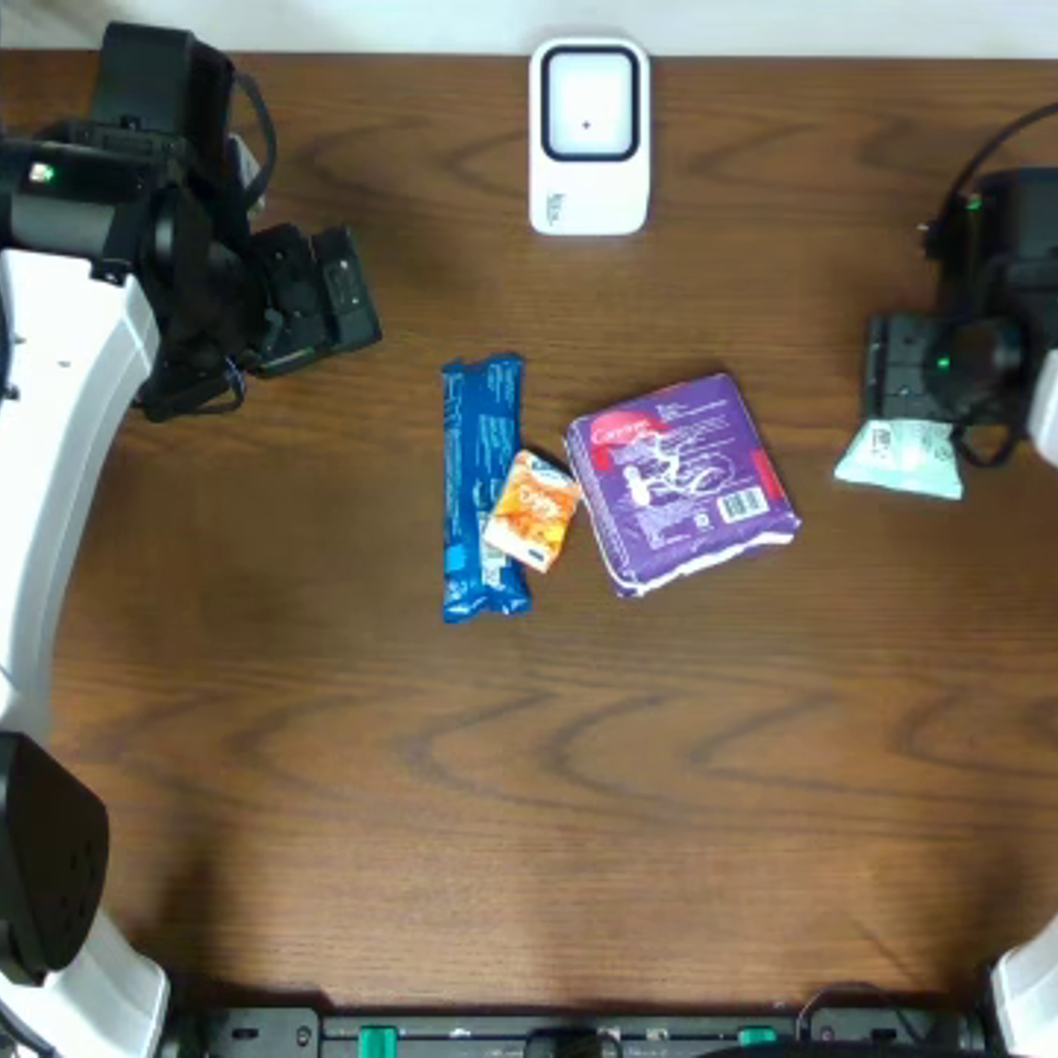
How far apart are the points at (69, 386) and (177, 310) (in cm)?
13.1
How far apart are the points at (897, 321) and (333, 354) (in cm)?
35.0
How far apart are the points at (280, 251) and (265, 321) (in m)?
0.039
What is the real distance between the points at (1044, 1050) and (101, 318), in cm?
54.9
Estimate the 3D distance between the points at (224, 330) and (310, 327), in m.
0.049
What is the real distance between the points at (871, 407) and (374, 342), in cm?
33.4
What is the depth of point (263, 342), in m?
0.683
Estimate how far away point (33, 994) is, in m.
0.534
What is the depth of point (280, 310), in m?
0.683
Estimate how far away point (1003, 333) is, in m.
0.649
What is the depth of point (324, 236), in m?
0.710
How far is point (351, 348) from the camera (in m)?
0.694
